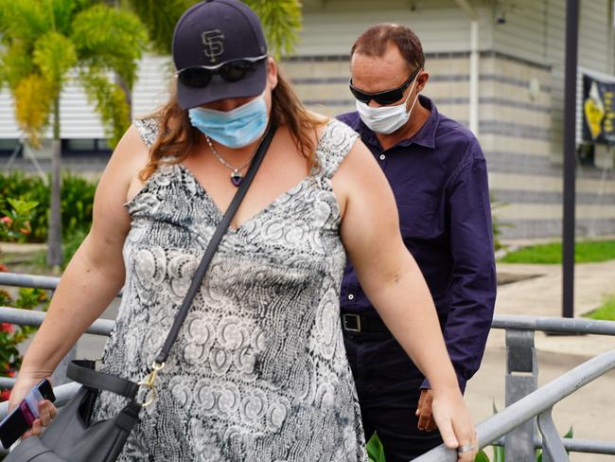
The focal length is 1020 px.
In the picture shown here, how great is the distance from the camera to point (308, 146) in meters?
2.28

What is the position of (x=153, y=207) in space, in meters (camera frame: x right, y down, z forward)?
(-0.34, -0.05, 2.23)

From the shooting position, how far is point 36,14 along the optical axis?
584 inches

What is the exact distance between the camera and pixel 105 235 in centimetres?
236

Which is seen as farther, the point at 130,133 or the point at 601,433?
the point at 601,433

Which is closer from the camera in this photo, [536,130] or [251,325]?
[251,325]

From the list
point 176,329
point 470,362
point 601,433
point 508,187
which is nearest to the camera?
point 176,329

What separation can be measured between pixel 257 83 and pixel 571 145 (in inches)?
304

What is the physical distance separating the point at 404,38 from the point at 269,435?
1454 millimetres

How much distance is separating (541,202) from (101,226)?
1859 cm

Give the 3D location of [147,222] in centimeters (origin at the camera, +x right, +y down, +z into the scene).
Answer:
(-35, -2, 224)

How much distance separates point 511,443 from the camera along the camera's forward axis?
3264mm

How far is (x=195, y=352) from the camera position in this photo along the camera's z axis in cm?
217

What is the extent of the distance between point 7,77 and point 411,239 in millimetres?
13483

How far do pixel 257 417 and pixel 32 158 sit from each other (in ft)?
66.0

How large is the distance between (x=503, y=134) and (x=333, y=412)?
56.4 feet

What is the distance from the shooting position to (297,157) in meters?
2.29

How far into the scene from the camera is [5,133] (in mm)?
21922

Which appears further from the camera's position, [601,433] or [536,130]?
[536,130]

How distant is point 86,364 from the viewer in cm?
225

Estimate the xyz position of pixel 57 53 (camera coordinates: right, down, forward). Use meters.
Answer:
(-3.53, -2.50, 14.37)

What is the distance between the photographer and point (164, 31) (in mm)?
16797

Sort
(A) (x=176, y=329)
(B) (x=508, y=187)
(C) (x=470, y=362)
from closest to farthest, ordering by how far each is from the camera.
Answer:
(A) (x=176, y=329) < (C) (x=470, y=362) < (B) (x=508, y=187)
